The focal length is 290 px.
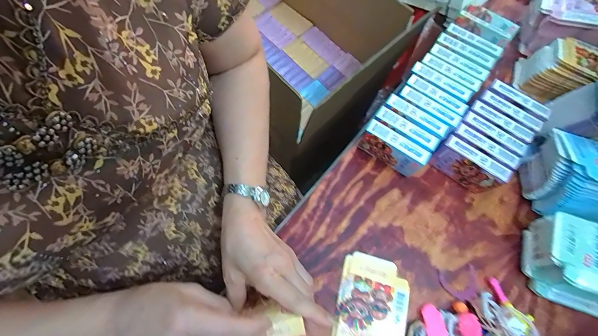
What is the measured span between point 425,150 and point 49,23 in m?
0.389

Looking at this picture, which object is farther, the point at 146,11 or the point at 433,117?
the point at 433,117

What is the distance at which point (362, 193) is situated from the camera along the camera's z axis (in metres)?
0.434

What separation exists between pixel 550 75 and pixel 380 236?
378mm

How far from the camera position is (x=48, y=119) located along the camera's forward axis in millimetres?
155

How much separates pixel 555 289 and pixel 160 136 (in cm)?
51.0

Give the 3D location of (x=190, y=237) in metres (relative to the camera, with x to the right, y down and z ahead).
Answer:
(-0.128, 0.082, 0.339)

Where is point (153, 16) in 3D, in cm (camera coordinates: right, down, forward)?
(-9.4, -9.8, 18.5)

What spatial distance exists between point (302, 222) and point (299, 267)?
10.9cm

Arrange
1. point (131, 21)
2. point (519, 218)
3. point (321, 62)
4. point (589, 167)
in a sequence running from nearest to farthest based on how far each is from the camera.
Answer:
1. point (131, 21)
2. point (589, 167)
3. point (519, 218)
4. point (321, 62)

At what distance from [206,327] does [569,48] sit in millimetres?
645

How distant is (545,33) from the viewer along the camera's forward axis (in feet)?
1.622

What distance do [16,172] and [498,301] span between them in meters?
0.514

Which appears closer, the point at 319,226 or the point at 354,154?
the point at 319,226

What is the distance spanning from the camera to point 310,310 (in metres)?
0.282

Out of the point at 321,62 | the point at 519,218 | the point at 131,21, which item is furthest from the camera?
the point at 321,62

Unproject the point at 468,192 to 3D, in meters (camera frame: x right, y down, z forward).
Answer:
(0.260, 0.038, 0.439)

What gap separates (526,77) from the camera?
0.491 metres

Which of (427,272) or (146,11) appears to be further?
(427,272)

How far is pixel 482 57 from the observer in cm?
45.0

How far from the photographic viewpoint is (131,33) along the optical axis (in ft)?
0.586

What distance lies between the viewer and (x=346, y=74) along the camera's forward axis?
795mm

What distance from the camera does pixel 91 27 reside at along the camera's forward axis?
0.159 m
